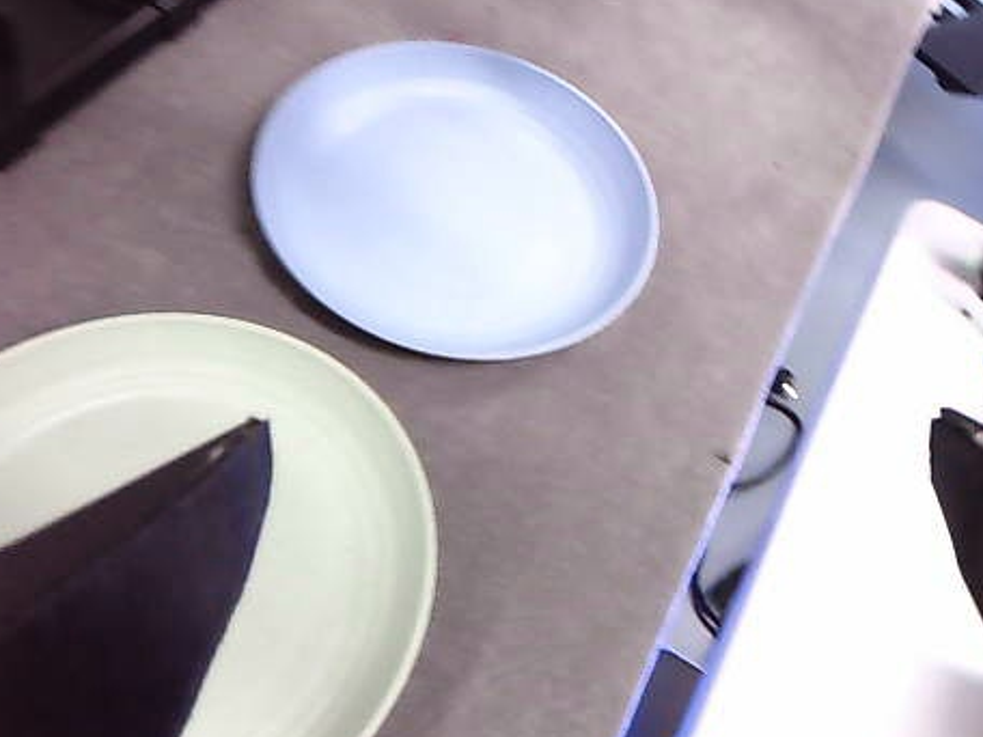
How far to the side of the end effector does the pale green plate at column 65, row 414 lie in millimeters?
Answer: 209 mm to the left
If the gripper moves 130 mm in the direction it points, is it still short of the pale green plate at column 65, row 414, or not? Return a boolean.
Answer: true
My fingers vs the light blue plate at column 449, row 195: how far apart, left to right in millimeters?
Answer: 80 mm to the left
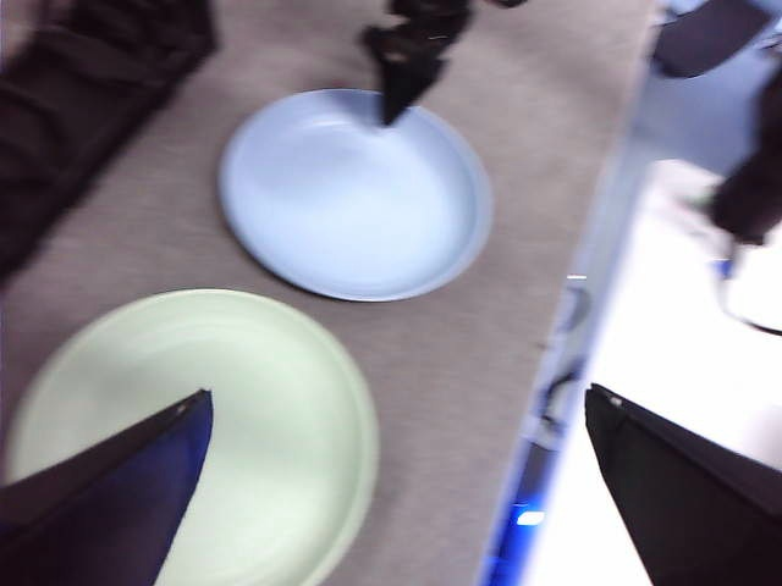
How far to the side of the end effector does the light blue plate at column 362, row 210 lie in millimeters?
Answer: 30 mm to the left
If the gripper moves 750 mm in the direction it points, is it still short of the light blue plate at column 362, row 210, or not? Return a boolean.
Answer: false
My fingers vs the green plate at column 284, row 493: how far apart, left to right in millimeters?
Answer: 71 mm to the left
